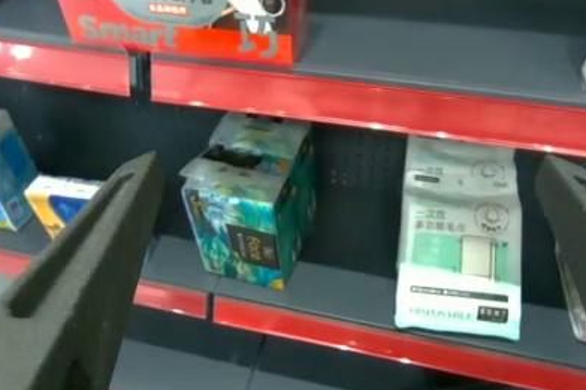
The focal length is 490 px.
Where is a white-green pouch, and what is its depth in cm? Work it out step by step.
Location: (461, 230)
Endpoints: (401, 234), (521, 243)
Size in pixels = √((521 - 401)² + (243 - 234)²) = 120 px
Physical size ≈ 16.5 cm
Distance from the camera = focal length · physical size / size in pixels = 490 · 16.5 / 120 = 67.4 cm
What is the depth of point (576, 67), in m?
0.46
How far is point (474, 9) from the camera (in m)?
0.54
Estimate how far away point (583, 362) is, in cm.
64.8
